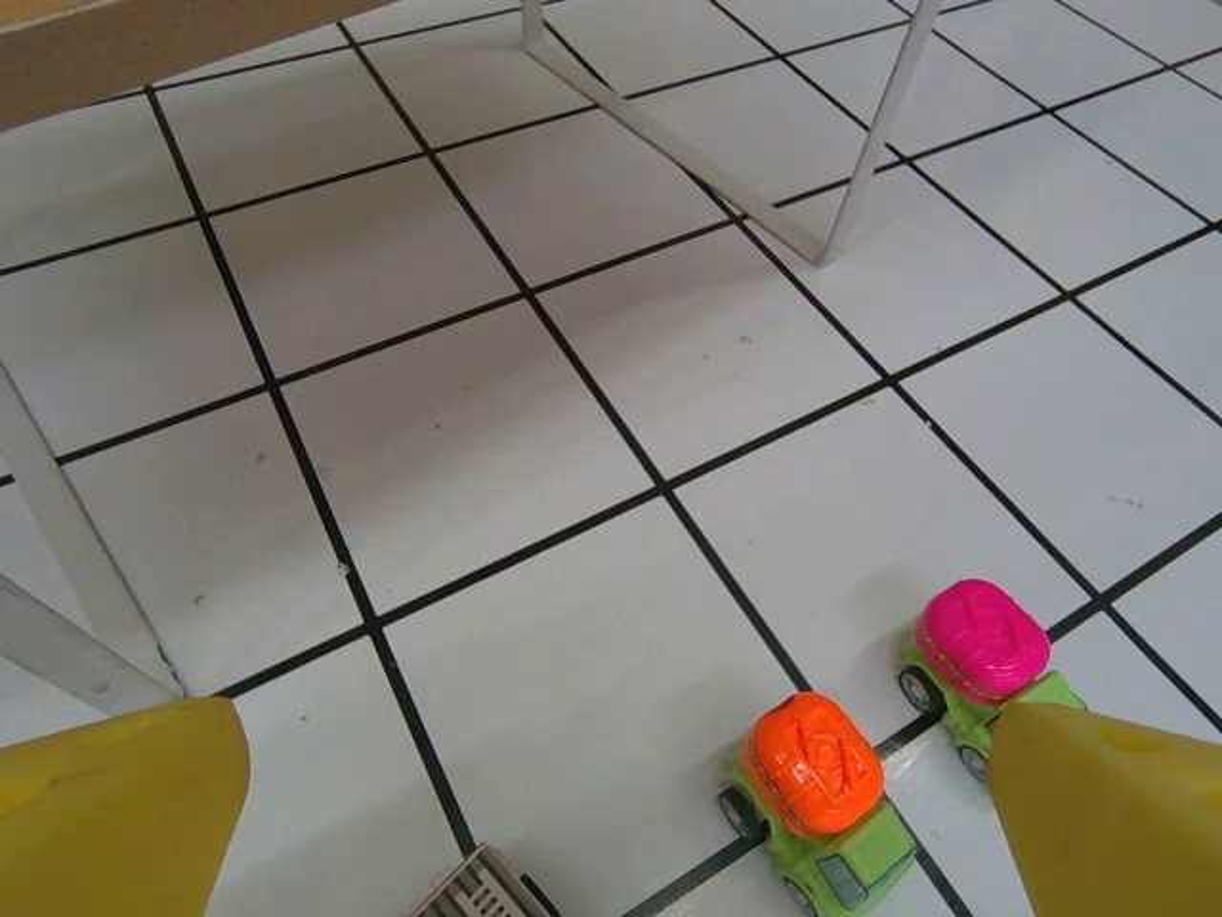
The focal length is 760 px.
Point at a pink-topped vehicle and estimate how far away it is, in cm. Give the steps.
Location: (978, 654)
Opposite edges: (926, 713), (1041, 628)
Size in the image = √((1041 - 926)² + (713 - 628)²) = 143 px
Actual size ≈ 3.9 cm
Depth = focal length × actual size / size in the image = 760 × 3.9 / 143 = 20.7 cm
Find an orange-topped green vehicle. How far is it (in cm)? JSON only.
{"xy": [804, 793], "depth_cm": 16.7}
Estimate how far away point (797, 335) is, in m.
0.29
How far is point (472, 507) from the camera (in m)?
0.24
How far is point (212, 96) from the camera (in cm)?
35.5
